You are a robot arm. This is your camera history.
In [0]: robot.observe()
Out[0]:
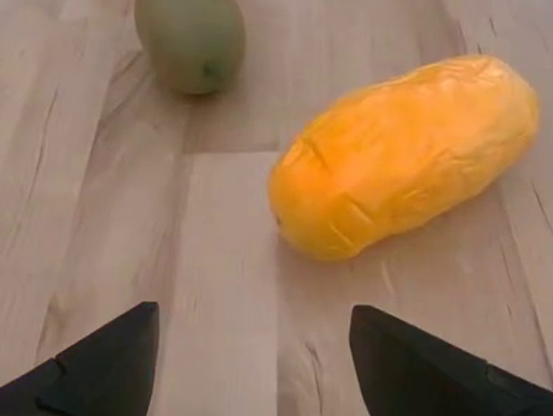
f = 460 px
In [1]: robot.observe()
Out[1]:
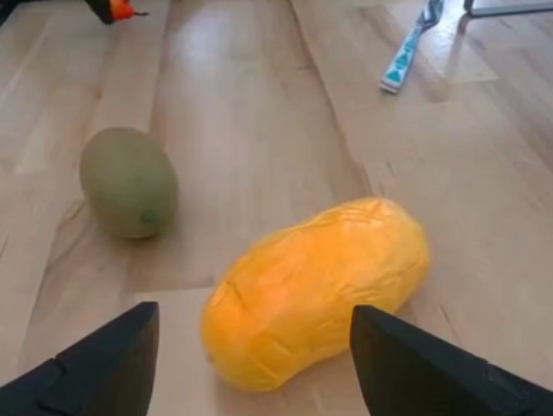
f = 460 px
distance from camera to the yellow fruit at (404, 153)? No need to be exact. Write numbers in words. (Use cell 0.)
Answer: One hundred forty-six millimetres.
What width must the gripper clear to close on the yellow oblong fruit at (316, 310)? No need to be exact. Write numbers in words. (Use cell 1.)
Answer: Fifty-three millimetres.
